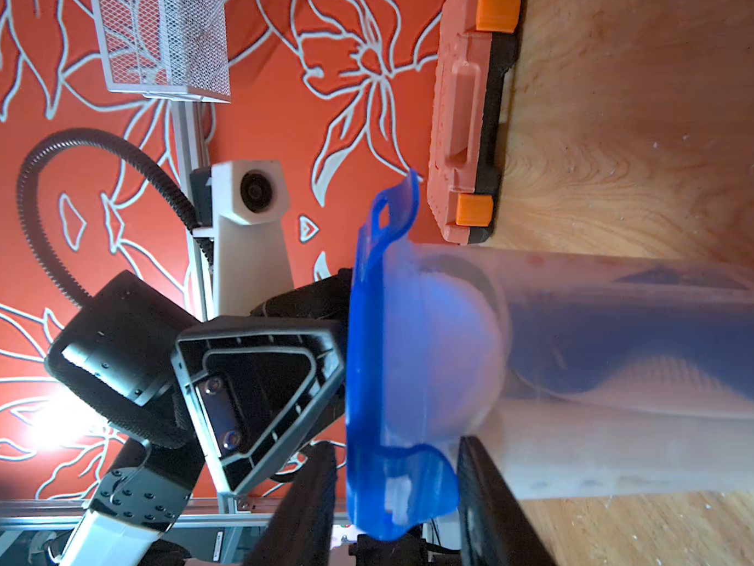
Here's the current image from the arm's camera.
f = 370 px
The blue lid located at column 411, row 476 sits 0.6 cm from the gripper's fingertips.
